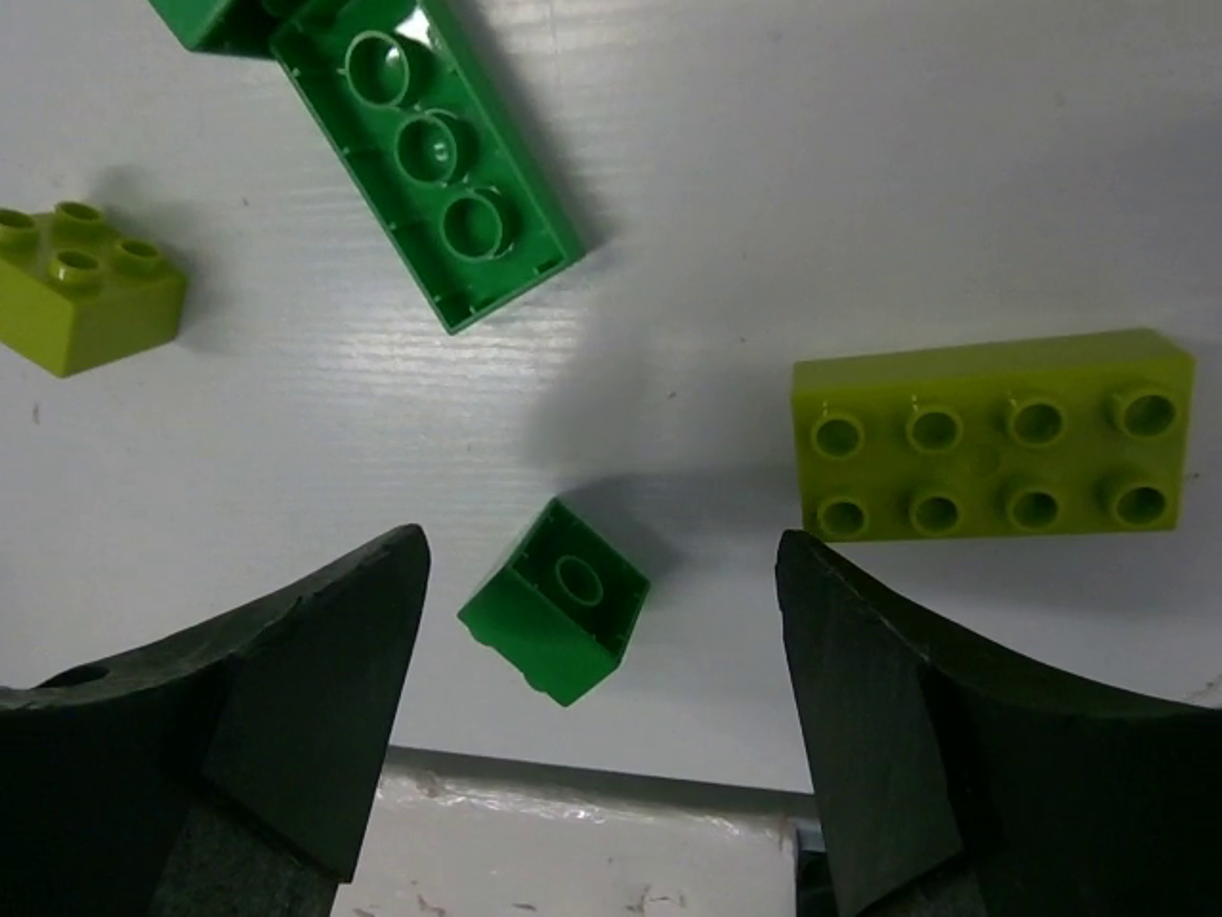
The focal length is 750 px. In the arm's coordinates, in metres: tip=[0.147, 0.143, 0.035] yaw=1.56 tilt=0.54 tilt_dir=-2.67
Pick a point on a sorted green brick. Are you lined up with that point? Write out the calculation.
Sorted green brick: at (558, 610)
Spot straight below the gripper: (634, 492)
Offset right in the image: about -0.010 m
Offset up in the image: about -0.017 m
Image right, in the arm's axes = (cos(yaw), sin(yaw)) = (cos(1.56), sin(1.56)) = (0.011, 1.000)
Image up, in the arm's axes = (-sin(yaw), cos(yaw)) = (-1.000, 0.011)
Move = offset right * image right + offset up * image up = -0.010 * (0.011, 1.000) + (-0.017) * (-1.000, 0.011) = (0.017, -0.010) m
Target = tip + move = (0.147, 0.143) + (0.017, -0.010) = (0.164, 0.133) m
Distance to move = sqrt(0.017^2 + (-0.010)^2) = 0.01972 m
Lined up (within 0.02 m)? 0.01972 < 0.02, so yes
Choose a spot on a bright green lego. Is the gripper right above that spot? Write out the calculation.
Bright green lego: at (1054, 434)
Spot straight below the gripper: (634, 492)
Offset right in the image: about 0.078 m
Offset up in the image: about 0.030 m
Image right, in the arm's axes = (cos(yaw), sin(yaw)) = (cos(1.56), sin(1.56)) = (0.011, 1.000)
Image up, in the arm's axes = (-sin(yaw), cos(yaw)) = (-1.000, 0.011)
Move = offset right * image right + offset up * image up = 0.078 * (0.011, 1.000) + 0.030 * (-1.000, 0.011) = (-0.029, 0.078) m
Target = tip + move = (0.147, 0.143) + (-0.029, 0.078) = (0.118, 0.221) m
Distance to move = sqrt((-0.029)^2 + 0.078^2) = 0.083 m
Lined up (within 0.02 m)? 0.083 >= 0.02, so no
